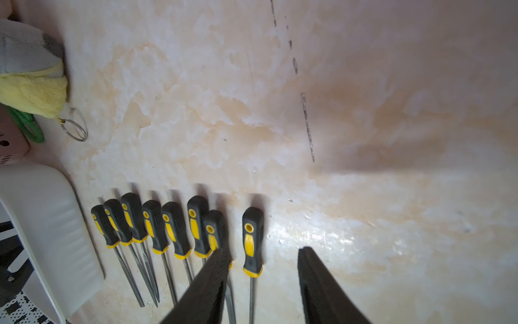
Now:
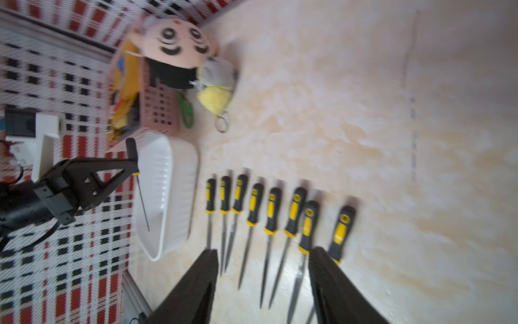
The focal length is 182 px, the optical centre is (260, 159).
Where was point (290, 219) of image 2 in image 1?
[195, 238]
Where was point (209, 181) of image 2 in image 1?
[93, 210]
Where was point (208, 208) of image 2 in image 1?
[108, 243]
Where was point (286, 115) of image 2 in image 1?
[148, 99]
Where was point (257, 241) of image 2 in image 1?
[176, 265]
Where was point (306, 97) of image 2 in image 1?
[162, 66]
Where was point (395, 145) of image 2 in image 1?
[284, 117]
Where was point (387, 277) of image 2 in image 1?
hidden
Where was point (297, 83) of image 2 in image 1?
[143, 44]
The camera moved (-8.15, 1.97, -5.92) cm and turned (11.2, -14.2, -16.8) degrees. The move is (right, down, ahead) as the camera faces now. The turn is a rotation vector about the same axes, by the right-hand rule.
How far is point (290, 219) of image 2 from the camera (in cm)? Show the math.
Match in image 1: (195, 238)
Lens distortion: small, but non-square pixels can throw off triangulation
Depth by eye ≈ 23.4 cm
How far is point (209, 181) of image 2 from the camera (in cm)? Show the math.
Match in image 1: (93, 210)
Lens distortion: small
With the camera's turn undone = (93, 210) rotated by (-11.2, 14.2, 16.8) degrees = (146, 198)
Shift in x = 146 - 209 = -63 px
Pixels from centre = 146 - 260 = -114 px
Depth = (focal length × move right - pixels from centre × move ahead) / shift = (182 × (-8.15) - (-114) × (-5.92)) / (-63) = (-1483.3 - 674.88) / (-63) = -2158.18 / (-63) = 34.3 cm
